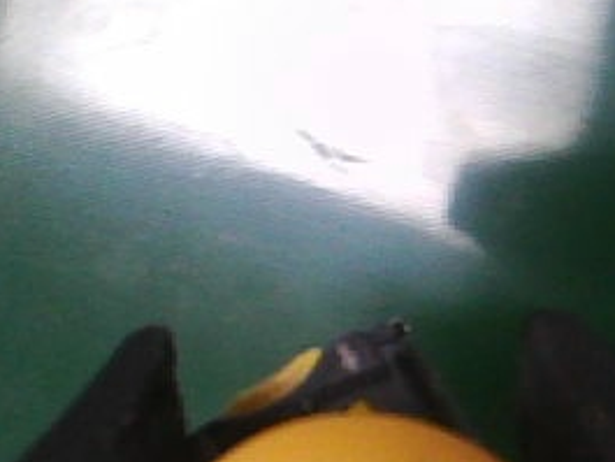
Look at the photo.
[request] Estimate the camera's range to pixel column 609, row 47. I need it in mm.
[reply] 192 mm.
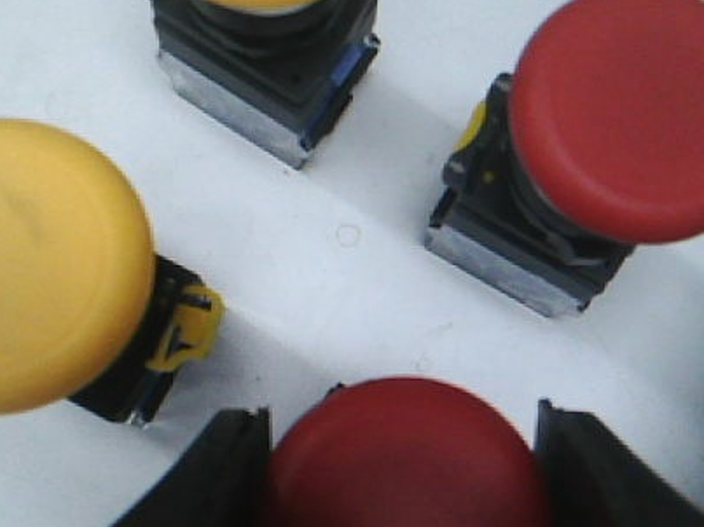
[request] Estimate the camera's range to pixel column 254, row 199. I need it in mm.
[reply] 192 mm.
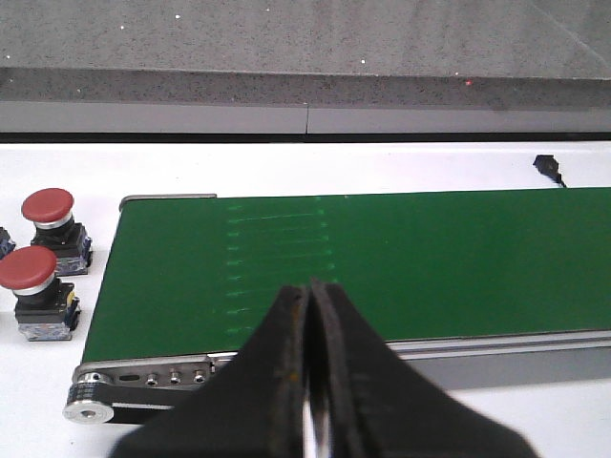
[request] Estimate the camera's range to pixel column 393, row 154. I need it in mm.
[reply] 588 mm.
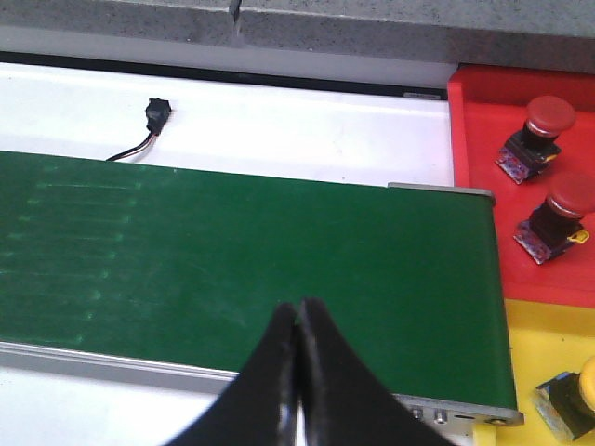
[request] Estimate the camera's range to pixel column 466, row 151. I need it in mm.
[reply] 409 mm.
